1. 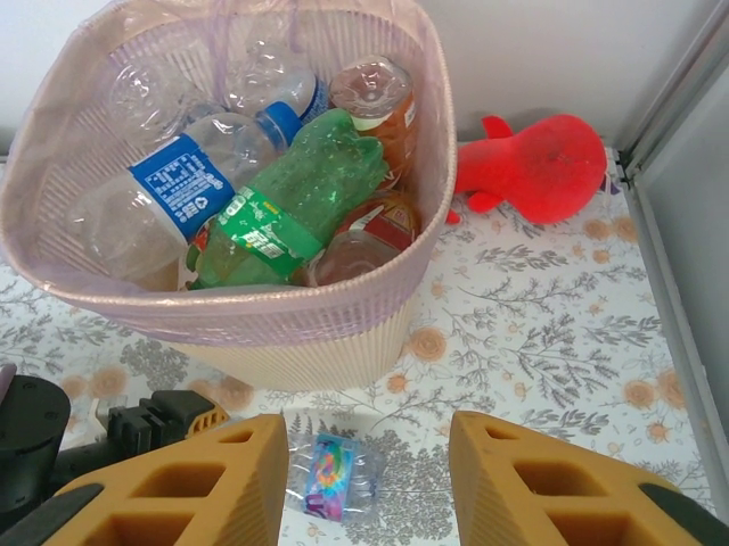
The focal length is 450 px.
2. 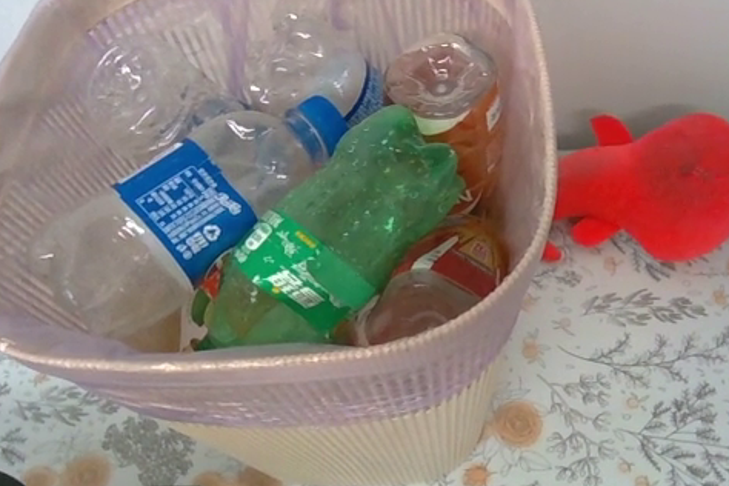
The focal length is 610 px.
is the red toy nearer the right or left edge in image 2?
Right.

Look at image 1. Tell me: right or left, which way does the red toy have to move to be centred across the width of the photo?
Left.

